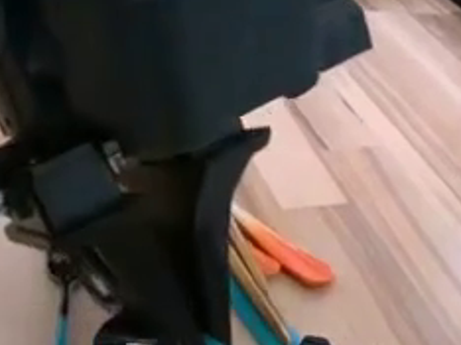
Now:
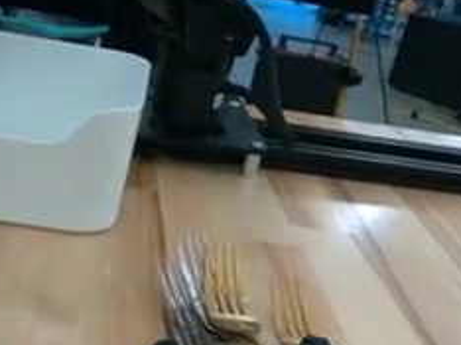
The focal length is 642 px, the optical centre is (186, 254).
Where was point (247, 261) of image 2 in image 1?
hidden
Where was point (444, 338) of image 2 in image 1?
[317, 119]
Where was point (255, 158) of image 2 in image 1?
out of view
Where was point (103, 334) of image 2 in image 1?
hidden
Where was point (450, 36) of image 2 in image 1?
out of view
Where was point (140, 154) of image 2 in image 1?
out of view
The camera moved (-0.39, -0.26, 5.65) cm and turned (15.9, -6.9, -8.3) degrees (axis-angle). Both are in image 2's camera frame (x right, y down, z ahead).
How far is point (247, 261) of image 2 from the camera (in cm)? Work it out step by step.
Same point in image 1: hidden, so can't triangulate
Depth by eye ≈ 39.7 cm
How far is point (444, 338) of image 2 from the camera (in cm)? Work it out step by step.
Same point in image 1: (317, 119)
Lens distortion: small
Without the rotation = (317, 119) rotated by (-15.9, 6.9, 8.3) degrees = (403, 324)
Disparity in x = 403 − 444 = -41 px
Pixels from centre = 403 − 186 = 217 px
Depth = (focal length × move right − pixels from centre × move ahead) ÷ disparity = (642 × (-0.39) − 217 × 5.65) ÷ (-41) = (-250.38 − 1226.05) ÷ (-41) = -1476.43 ÷ (-41) = 36.0 cm
